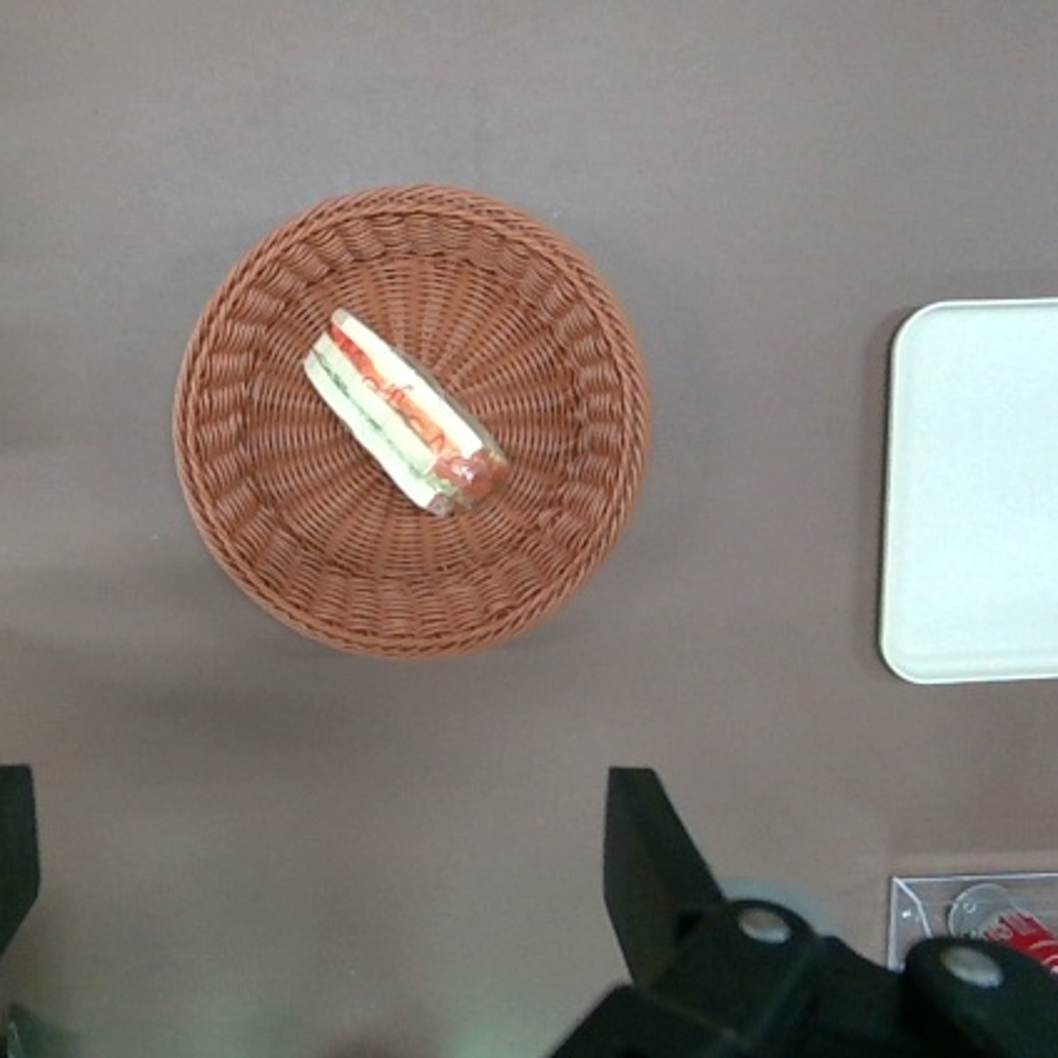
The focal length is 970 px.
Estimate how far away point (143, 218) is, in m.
0.600
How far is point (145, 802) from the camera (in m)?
0.659
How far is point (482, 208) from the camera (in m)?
0.556
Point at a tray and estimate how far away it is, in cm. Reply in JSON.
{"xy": [1039, 422], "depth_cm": 62.7}
